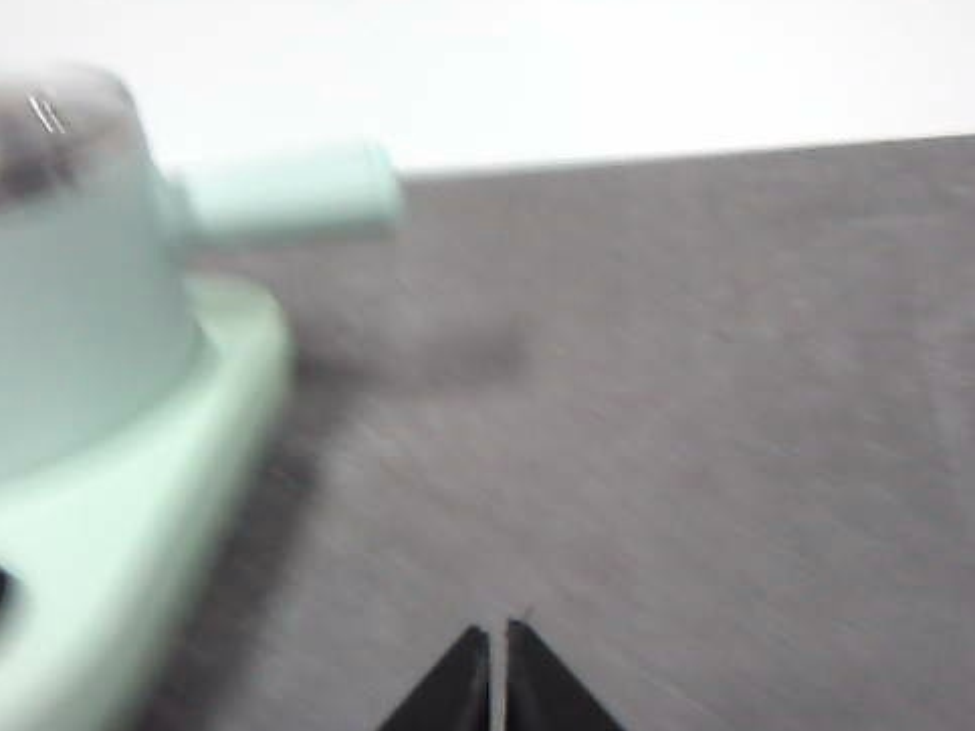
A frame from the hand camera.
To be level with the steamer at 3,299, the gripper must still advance 15.5 centimeters.
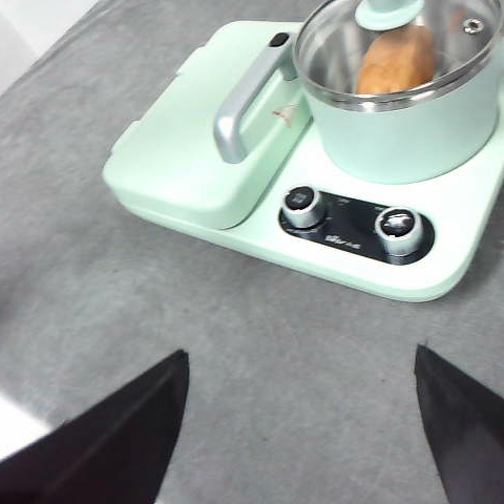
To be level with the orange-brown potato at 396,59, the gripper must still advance 27.4 centimeters.
